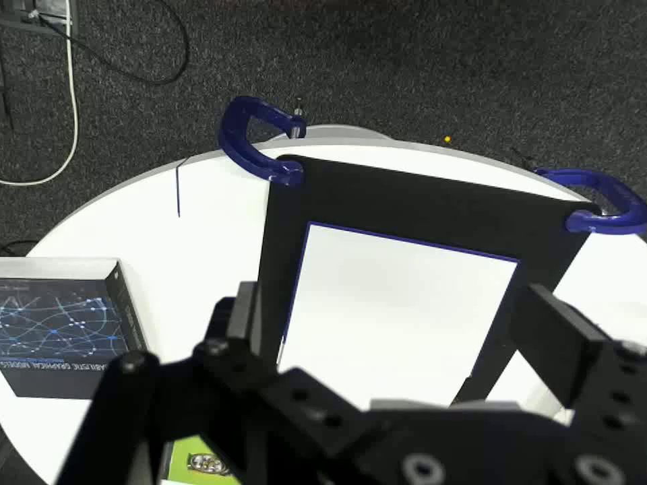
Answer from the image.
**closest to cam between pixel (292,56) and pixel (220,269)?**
Pixel (220,269)

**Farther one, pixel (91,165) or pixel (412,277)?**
Pixel (91,165)

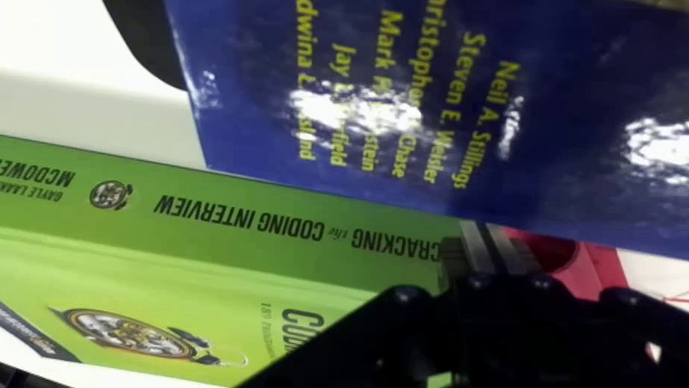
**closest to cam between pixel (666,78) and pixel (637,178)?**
Pixel (666,78)

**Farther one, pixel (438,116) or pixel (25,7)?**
Pixel (25,7)

